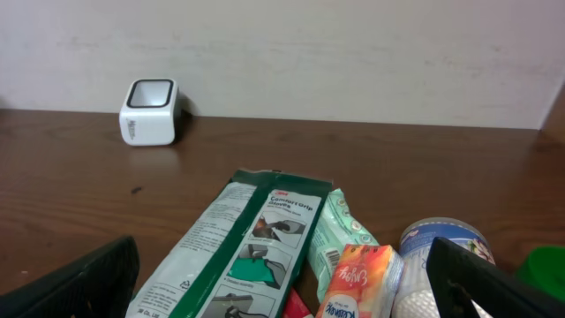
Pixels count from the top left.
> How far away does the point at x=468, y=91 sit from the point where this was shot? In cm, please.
About 57.5 centimeters
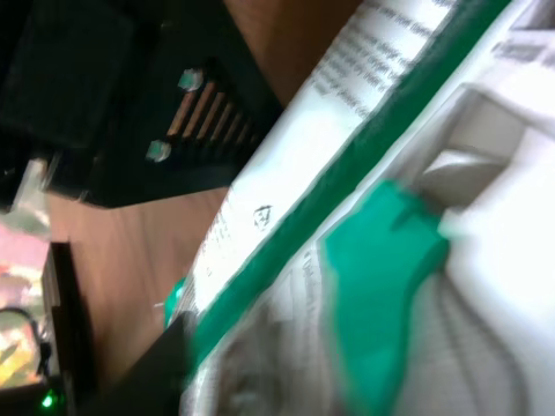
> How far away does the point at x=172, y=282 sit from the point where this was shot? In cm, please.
About 22.4 centimeters
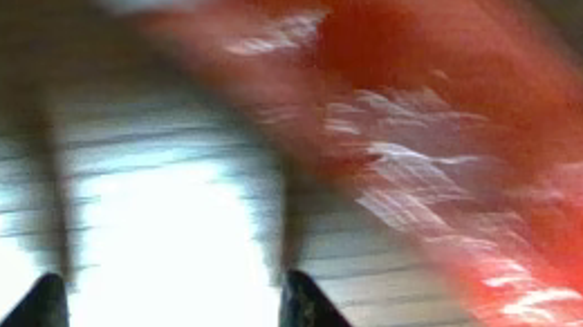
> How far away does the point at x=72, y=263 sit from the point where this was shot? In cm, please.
About 10.4 centimeters
